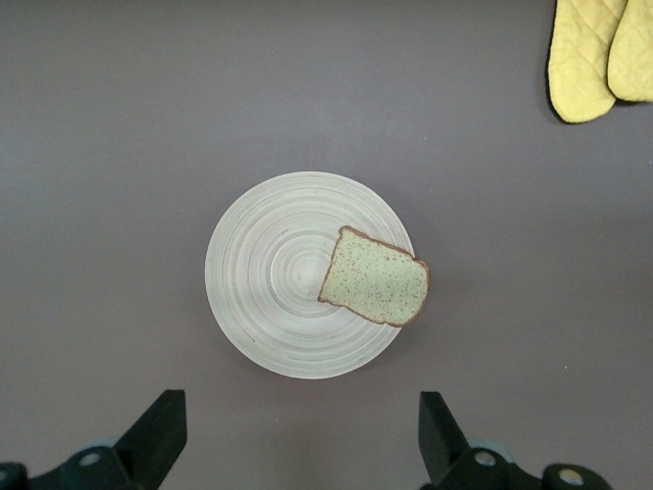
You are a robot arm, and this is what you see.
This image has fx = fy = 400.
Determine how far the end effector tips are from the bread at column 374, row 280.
0.393m
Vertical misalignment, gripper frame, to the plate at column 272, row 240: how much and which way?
Up: 0.039m
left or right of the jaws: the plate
Left
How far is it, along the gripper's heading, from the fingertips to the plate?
0.422m
